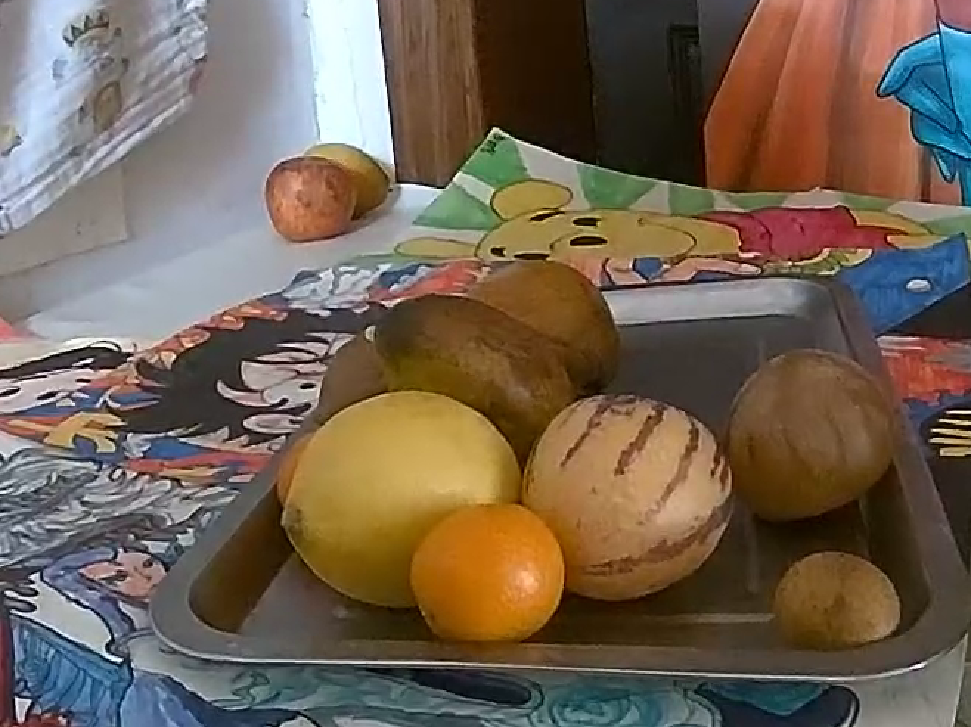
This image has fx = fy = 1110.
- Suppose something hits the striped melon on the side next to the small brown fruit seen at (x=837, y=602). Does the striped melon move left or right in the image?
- left
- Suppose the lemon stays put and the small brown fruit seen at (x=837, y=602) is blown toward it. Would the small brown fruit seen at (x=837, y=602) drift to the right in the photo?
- no
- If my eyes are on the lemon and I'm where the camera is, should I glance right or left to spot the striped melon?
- right
